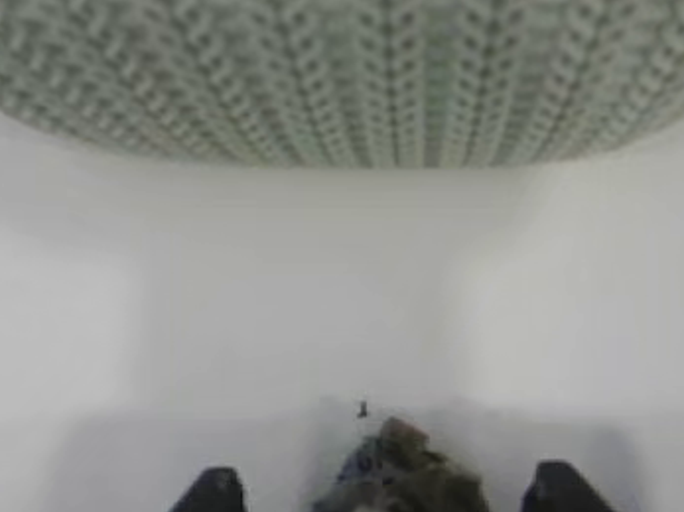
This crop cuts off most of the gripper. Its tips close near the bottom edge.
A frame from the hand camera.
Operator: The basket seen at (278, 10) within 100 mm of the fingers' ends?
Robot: Yes.
